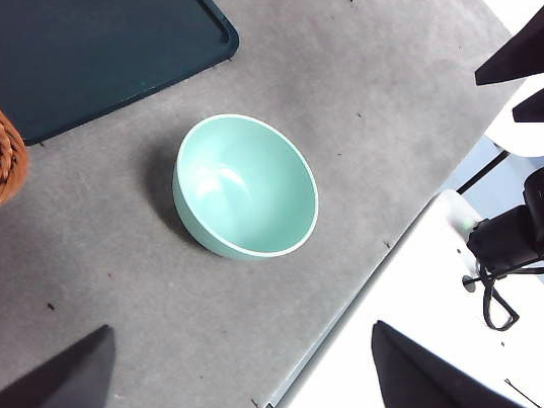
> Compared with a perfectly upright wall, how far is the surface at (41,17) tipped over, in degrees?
89°
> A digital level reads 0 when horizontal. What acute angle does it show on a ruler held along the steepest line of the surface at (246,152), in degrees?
64°
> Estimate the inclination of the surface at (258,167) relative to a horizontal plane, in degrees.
60°
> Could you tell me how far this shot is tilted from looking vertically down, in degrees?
41°
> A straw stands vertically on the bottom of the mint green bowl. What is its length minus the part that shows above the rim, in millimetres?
52 mm
